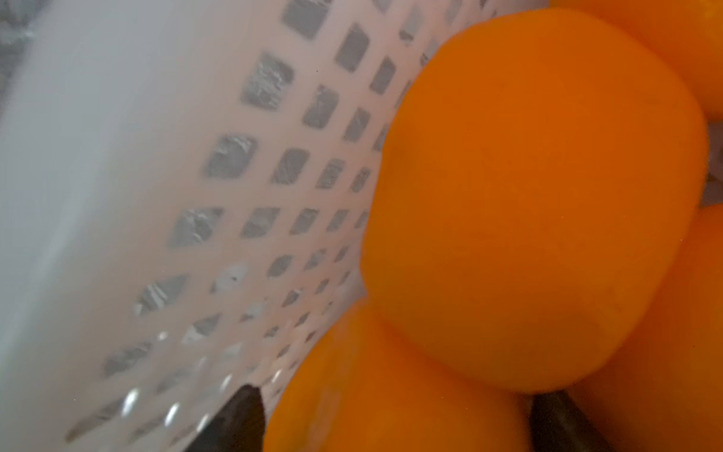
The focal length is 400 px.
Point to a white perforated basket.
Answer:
[223, 74]

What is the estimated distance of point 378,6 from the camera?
6.6 cm

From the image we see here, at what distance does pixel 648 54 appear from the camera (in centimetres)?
6.9

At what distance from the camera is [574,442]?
0.075 metres

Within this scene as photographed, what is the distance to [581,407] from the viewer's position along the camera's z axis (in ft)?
0.287

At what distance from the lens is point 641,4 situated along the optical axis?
0.070 meters

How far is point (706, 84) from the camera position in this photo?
0.071 metres

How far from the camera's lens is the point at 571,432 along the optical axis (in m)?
0.076
